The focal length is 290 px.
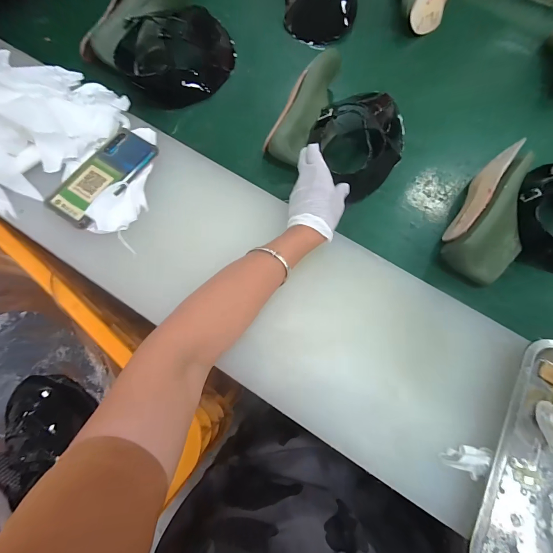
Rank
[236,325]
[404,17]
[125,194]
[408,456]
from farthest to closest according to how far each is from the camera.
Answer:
[404,17] → [125,194] → [408,456] → [236,325]

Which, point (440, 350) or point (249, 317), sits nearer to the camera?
point (249, 317)

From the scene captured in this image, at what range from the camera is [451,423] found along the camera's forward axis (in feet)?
1.132

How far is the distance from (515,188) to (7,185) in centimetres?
74.2

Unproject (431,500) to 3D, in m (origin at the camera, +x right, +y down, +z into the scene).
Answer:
(0.167, 0.242, 0.318)

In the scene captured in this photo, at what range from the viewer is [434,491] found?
32.2cm

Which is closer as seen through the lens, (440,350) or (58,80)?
(440,350)

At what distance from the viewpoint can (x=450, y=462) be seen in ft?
1.076

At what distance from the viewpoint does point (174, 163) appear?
442 millimetres

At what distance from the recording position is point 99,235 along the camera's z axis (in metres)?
0.398

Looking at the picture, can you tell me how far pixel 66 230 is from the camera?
39.4 centimetres

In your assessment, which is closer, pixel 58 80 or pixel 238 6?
pixel 58 80

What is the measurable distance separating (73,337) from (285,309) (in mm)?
287

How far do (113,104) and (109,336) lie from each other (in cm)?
35.0

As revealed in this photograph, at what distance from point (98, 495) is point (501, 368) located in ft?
1.379

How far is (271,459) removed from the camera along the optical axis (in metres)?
0.420

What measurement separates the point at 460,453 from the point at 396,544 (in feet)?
0.616

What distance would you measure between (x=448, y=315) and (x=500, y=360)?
0.254ft

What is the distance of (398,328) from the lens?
0.379m

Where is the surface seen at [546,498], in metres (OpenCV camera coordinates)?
(0.290, 0.239, 0.316)

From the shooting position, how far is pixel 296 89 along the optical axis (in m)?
0.498

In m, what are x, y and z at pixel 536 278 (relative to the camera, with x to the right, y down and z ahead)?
(0.417, 0.003, 0.472)

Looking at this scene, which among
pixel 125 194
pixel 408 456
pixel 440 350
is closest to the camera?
pixel 408 456
